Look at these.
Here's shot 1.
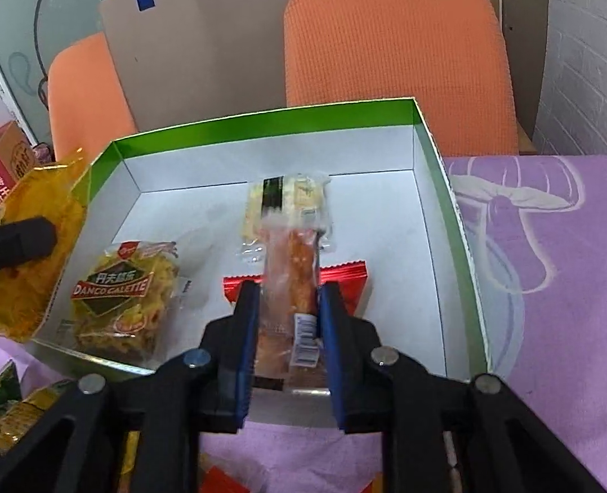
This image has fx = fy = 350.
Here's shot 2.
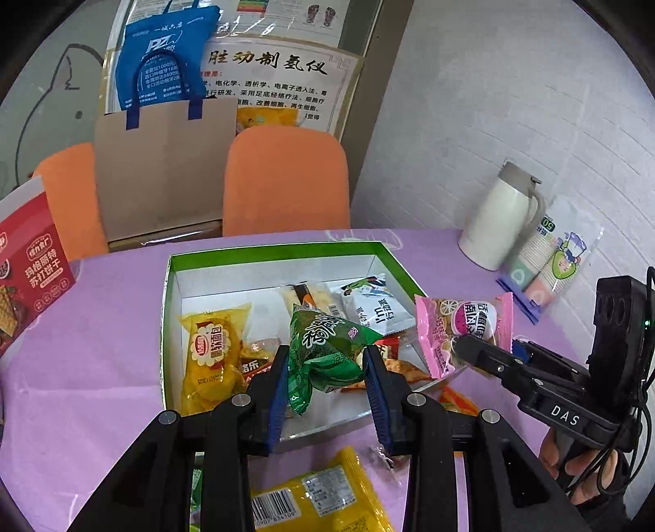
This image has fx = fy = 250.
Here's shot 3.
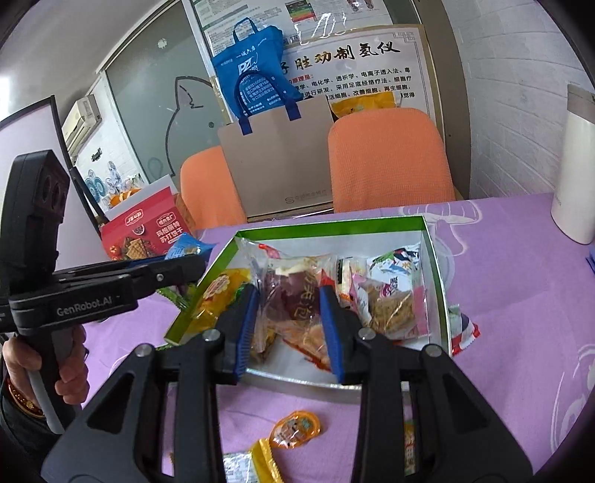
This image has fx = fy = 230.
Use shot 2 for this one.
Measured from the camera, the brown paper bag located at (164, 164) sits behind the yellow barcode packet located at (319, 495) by 37.6 centimeters.
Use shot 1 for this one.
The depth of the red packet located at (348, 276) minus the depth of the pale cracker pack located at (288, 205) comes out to -6.3 centimeters.
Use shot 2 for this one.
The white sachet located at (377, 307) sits 28.4 centimeters from the camera.
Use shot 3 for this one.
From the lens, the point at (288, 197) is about 84.8 centimeters away.
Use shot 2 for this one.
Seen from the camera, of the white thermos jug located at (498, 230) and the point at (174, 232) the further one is the point at (174, 232).
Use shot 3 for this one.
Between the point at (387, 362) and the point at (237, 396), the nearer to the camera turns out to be the point at (387, 362).
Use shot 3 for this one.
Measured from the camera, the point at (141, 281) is 11.1 centimeters away.
